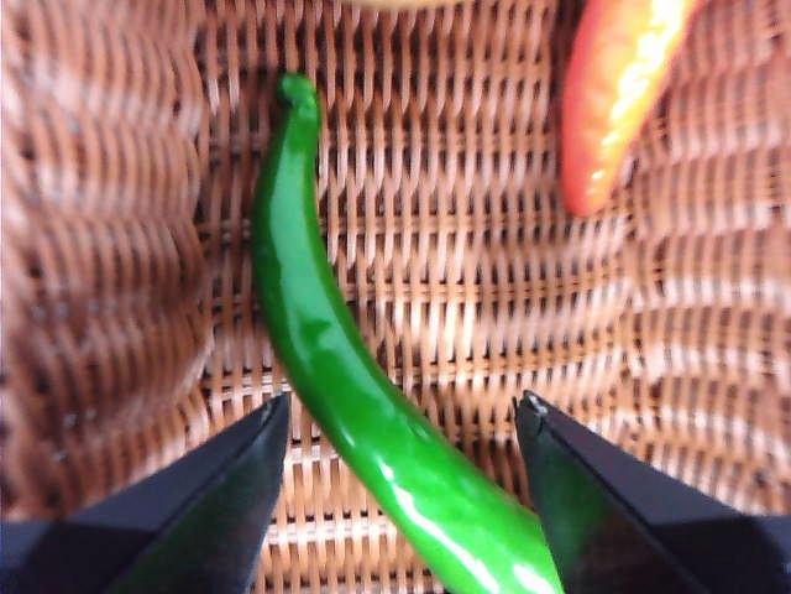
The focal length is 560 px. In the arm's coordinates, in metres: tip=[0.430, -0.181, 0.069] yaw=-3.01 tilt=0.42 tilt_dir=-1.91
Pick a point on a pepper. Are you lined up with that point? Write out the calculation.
Pepper: at (341, 383)
Where the gripper would land: (397, 420)
Error right in the image ≈ -0.013 m
Error up in the image ≈ 0.009 m
Image right, in the arm's axes = (cos(yaw), sin(yaw)) = (cos(-3.01), sin(-3.01)) = (-0.991, -0.131)
Image up, in the arm's axes = (-sin(yaw), cos(yaw)) = (0.131, -0.991)
Move = error right × image right + error up × image up = -0.013 × (-0.991, -0.131) + 0.009 × (0.131, -0.991) = (0.014, -0.007) m
Target = tip + move = (0.430, -0.181) + (0.014, -0.007) = (0.444, -0.188) m
Length of the move = √(0.014² + (-0.007)²) = 0.016 m
Lined up (within 0.02 m)? 0.016 < 0.02, so yes
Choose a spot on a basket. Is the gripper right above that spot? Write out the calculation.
Basket: at (743, 321)
Where the gripper would land: (397, 420)
Error right in the image ≈ 0.101 m
Error up in the image ≈ 0.022 m
Image right, in the arm's axes = (cos(yaw), sin(yaw)) = (cos(-3.01), sin(-3.01)) = (-0.991, -0.131)
Image up, in the arm's axes = (-sin(yaw), cos(yaw)) = (0.131, -0.991)
Move = error right × image right + error up × image up = 0.101 × (-0.991, -0.131) + 0.022 × (0.131, -0.991) = (-0.097, -0.035) m
Target = tip + move = (0.430, -0.181) + (-0.097, -0.035) = (0.333, -0.216) m
Length of the move = √((-0.097)² + (-0.035)²) = 0.103 m
Lined up (within 0.02 m)? 0.103 ≥ 0.02, so no
